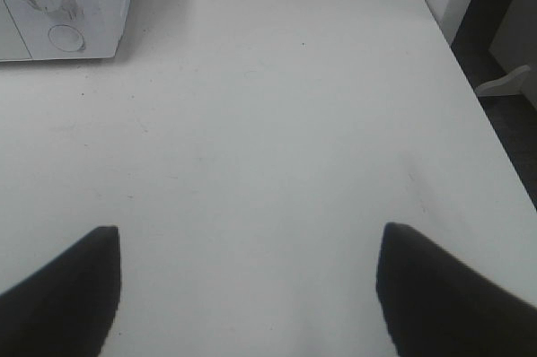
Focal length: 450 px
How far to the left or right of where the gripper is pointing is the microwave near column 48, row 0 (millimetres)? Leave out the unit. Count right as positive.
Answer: -187
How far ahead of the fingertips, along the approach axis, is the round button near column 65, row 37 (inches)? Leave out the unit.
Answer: 15.8
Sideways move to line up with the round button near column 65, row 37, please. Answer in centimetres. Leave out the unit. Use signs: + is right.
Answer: -19.2
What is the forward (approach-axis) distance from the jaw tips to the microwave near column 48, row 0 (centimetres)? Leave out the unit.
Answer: 36.1
